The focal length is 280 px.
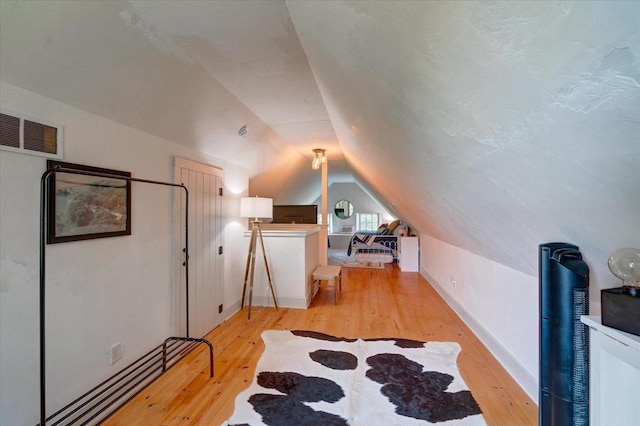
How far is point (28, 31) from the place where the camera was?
4.36ft

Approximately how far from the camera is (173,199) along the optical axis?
266 cm

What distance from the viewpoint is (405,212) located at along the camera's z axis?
5.07 meters

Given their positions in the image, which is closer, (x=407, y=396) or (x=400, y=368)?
(x=407, y=396)

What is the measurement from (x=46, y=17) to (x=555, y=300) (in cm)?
287

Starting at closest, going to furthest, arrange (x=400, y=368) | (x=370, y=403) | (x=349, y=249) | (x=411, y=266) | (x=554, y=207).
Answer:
(x=554, y=207), (x=370, y=403), (x=400, y=368), (x=411, y=266), (x=349, y=249)

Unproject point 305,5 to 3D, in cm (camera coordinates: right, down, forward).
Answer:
(-7, -105, 143)

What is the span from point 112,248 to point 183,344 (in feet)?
4.42

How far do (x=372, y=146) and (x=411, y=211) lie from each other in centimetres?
181

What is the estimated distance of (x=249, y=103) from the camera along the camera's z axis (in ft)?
10.5

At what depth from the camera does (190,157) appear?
9.68ft

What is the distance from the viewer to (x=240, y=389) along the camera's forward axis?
7.15 ft

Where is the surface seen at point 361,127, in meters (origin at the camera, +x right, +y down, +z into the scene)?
(0.39, -0.80, 2.64)

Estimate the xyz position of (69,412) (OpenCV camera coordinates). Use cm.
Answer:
(-154, 122, 173)

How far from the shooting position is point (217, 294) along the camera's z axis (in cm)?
348

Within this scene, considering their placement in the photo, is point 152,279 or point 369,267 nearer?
point 152,279

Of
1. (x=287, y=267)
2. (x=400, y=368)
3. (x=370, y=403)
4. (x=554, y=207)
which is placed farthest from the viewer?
(x=287, y=267)

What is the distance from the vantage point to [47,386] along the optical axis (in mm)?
1593

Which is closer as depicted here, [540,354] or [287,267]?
[540,354]

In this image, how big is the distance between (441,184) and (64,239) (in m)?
2.53

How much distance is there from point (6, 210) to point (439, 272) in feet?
16.4

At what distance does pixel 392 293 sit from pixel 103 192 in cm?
415

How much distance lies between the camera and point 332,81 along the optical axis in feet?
6.99
